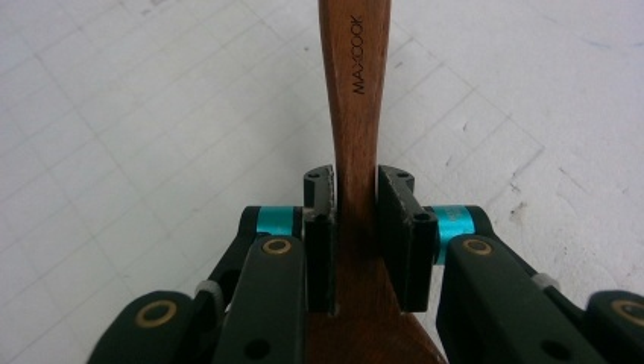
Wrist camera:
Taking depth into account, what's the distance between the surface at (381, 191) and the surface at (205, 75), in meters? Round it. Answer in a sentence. It's about 0.11 m.
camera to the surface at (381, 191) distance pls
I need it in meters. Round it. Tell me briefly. 0.09 m.
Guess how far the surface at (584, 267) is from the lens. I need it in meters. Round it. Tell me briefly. Somewhere near 0.13 m.
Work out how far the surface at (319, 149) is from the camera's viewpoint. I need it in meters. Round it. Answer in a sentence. The camera is 0.14 m from the surface at (319, 149).
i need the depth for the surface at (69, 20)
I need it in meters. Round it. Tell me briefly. Looks like 0.17 m.
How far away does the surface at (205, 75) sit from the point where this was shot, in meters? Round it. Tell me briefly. 0.16 m.
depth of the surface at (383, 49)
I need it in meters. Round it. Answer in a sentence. It's about 0.09 m away.
